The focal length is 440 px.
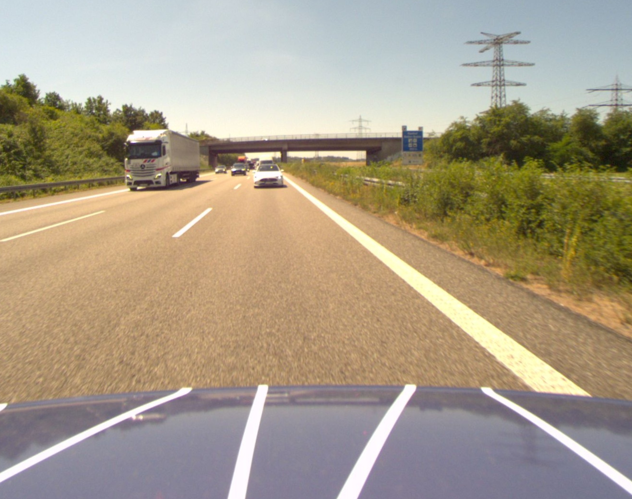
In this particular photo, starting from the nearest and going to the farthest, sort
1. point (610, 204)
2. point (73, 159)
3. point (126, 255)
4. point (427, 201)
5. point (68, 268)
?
point (610, 204) → point (68, 268) → point (126, 255) → point (427, 201) → point (73, 159)

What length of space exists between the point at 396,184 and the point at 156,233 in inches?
300

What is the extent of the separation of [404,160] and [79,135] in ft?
173

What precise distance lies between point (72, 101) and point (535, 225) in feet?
244

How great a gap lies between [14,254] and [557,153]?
84.4 m

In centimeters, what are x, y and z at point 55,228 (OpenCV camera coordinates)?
(-728, -55, 1140)

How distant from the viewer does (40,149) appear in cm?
3153

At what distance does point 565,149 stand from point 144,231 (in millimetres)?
81319

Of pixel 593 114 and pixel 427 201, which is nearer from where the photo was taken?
pixel 427 201

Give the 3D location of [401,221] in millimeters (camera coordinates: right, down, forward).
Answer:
(2072, -786, 11426)

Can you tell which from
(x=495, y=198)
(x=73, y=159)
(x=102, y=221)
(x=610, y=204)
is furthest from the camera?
(x=73, y=159)

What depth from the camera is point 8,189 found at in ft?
65.5

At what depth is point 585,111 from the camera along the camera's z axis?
78.0 m

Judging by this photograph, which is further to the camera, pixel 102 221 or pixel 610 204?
pixel 102 221

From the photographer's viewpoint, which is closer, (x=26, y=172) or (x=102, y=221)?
(x=102, y=221)

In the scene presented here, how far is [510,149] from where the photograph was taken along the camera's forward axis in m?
79.7

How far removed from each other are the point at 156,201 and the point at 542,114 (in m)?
77.9

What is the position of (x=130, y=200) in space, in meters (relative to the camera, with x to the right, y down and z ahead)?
(-9.09, -2.35, 20.14)

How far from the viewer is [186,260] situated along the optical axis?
752 cm

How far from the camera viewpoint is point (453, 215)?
1067 centimetres

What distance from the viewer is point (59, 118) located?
159ft

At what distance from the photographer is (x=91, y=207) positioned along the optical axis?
663 inches

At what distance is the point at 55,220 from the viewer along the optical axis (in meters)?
13.0
